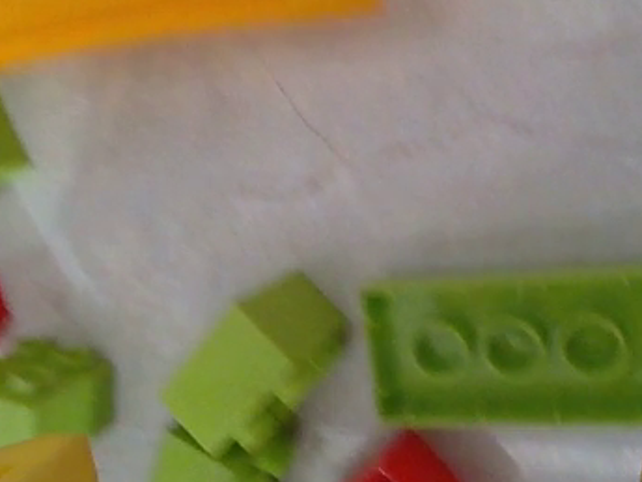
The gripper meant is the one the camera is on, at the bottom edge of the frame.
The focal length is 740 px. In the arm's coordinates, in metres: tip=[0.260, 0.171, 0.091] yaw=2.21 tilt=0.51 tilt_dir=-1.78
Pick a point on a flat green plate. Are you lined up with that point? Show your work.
Flat green plate: at (523, 344)
Going straight down, the gripper lands at: (475, 332)
Offset right in the picture ≈ 0.009 m
Offset up in the picture ≈ -0.003 m
Picture right, in the arm's axes = (cos(yaw), sin(yaw)) = (cos(2.21), sin(2.21)) = (-0.597, 0.803)
Picture up, in the arm's axes = (-sin(yaw), cos(yaw)) = (-0.803, -0.597)
Move = offset right * picture right + offset up * picture up = 0.009 * (-0.597, 0.803) + (-0.003) * (-0.803, -0.597) = (-0.003, 0.009) m
New position = tip + move = (0.260, 0.171) + (-0.003, 0.009) = (0.257, 0.180) m
Distance to move = sqrt((-0.003)^2 + 0.009^2) = 0.009 m
Lined up (within 0.02 m)? 0.009 < 0.02, so yes
